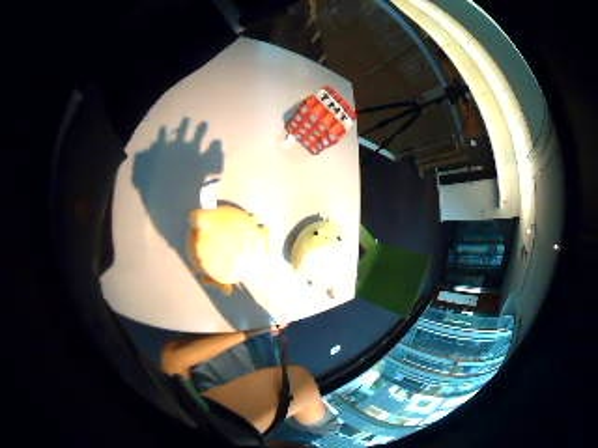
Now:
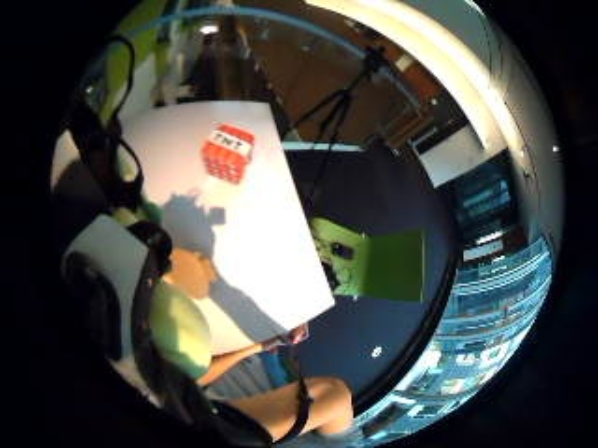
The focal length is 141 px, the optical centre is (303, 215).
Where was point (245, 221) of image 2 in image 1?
[313, 197]
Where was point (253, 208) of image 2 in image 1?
[323, 186]
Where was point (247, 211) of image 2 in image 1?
[317, 188]
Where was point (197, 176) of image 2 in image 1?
[273, 125]
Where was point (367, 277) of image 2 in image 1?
[367, 280]
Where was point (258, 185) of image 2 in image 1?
[332, 164]
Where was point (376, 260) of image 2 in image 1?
[380, 268]
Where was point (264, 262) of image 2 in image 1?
hidden
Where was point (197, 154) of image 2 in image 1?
[277, 100]
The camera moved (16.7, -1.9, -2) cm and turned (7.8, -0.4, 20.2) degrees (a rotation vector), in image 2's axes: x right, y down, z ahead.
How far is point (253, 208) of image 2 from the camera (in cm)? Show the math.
Match in image 1: (323, 186)
Lens distortion: small
Corrected for the turn = (323, 186) rotated by (-7.8, 0.4, -20.2) degrees = (316, 200)
Parallax in x = 316 - 253 = 63 px
Pixels from centre = 316 - 303 = 13 px
Depth = (focal length * move right - pixels from centre * move ahead) / parallax = (141 * 16.7 - 13 * (-2)) / 63 = (2354.7 - (-26)) / 63 = 2380.7 / 63 = 37.8 cm
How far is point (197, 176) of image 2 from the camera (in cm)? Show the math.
Match in image 1: (273, 125)
Lens distortion: too large to triangulate
Estimated depth ~ 31.8 cm
